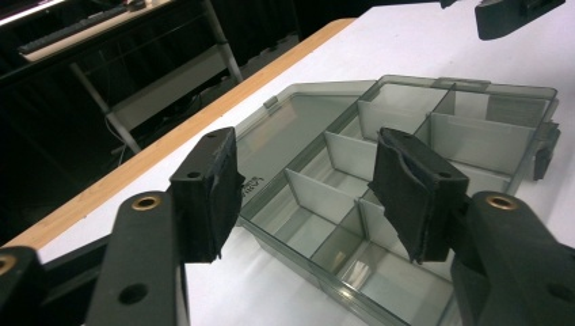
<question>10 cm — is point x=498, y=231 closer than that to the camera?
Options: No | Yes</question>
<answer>Yes</answer>
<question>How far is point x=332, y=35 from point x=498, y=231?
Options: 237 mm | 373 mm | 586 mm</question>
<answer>586 mm</answer>
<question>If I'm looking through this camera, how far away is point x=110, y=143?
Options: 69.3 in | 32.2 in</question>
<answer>69.3 in</answer>
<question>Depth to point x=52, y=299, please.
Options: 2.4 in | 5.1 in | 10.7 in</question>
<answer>2.4 in</answer>
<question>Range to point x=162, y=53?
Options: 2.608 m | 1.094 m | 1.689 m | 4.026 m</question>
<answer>1.689 m</answer>
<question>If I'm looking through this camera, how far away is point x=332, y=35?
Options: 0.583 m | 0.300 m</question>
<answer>0.583 m</answer>
